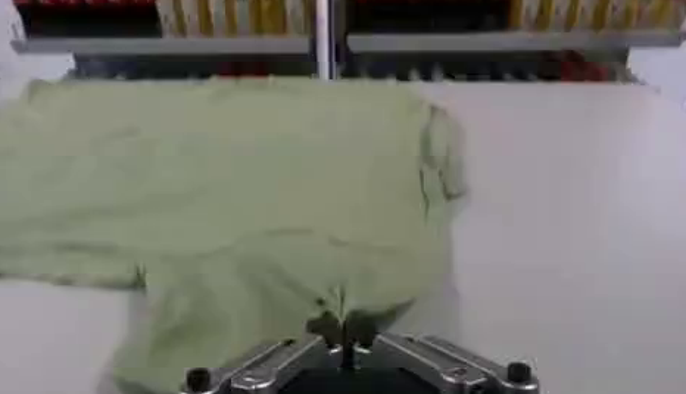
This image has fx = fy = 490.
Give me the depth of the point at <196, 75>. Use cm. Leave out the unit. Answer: 162.7
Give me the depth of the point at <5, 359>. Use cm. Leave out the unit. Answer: 24.8
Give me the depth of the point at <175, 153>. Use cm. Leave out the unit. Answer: 49.0
